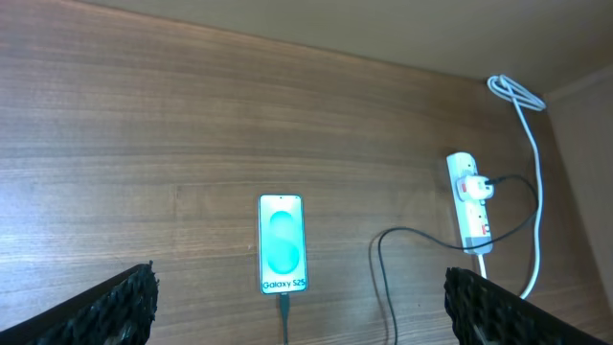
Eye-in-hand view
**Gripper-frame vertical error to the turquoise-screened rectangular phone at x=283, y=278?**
down: 27.0 cm

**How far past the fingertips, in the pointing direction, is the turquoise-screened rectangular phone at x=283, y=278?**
approx. 27.2 cm

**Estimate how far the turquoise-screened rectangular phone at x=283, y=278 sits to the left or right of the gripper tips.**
left: 3.4 cm

